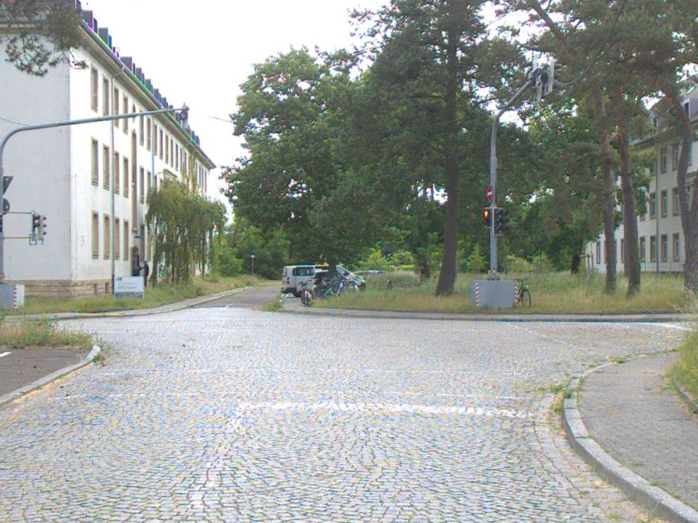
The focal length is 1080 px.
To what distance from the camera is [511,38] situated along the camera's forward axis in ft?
130

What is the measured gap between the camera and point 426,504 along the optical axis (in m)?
7.26

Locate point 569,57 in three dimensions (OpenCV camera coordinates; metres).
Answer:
(7.50, -6.61, 36.85)

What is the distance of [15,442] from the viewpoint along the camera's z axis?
32.9 ft

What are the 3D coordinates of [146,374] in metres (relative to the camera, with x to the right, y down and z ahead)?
(-3.08, 1.65, 16.41)

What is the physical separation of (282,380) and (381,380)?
55.1 inches

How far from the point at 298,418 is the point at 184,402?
2.11 metres

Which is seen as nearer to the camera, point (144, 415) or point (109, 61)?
point (144, 415)

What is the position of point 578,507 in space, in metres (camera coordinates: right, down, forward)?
(1.55, 1.58, 7.32)

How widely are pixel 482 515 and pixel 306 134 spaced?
4889 cm

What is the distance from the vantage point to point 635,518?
7.02 m

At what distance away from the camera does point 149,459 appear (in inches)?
351

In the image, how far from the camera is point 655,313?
35594 mm

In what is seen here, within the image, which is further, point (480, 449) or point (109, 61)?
point (109, 61)

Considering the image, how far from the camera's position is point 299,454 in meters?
9.06

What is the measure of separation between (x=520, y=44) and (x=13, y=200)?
939 inches

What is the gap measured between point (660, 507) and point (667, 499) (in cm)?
9

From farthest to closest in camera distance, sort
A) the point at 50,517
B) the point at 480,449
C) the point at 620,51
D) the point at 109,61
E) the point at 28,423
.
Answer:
the point at 109,61
the point at 620,51
the point at 28,423
the point at 480,449
the point at 50,517

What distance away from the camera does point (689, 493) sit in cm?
720

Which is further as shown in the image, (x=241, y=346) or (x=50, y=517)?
(x=241, y=346)

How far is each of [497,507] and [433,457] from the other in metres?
2.02

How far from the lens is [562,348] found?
21710 mm

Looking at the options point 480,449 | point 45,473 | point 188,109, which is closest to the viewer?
point 45,473
